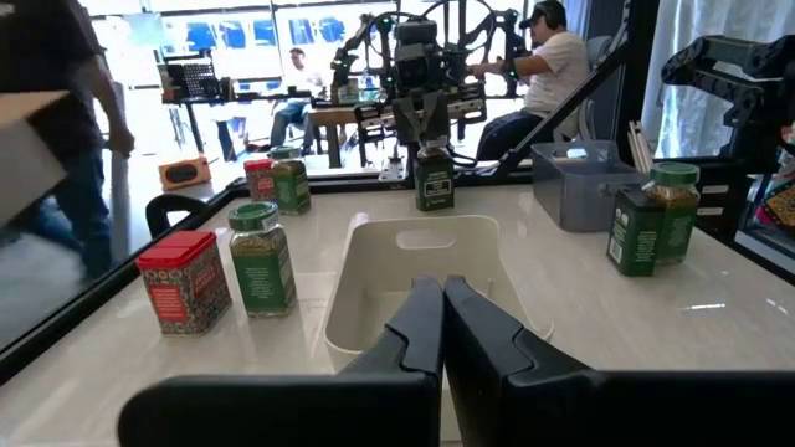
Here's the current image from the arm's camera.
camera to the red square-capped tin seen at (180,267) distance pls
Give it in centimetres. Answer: Along the camera's viewing axis, the red square-capped tin seen at (180,267) is 36 centimetres out.
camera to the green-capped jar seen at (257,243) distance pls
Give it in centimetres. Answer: Along the camera's viewing axis, the green-capped jar seen at (257,243) is 37 centimetres out.
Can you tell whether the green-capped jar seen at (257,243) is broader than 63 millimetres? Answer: No
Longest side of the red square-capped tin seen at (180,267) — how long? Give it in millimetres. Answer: A ruler laid along the red square-capped tin seen at (180,267) would read about 101 millimetres.
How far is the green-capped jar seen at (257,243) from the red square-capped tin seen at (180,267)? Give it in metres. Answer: From the green-capped jar seen at (257,243) to the red square-capped tin seen at (180,267) it is 0.07 metres.
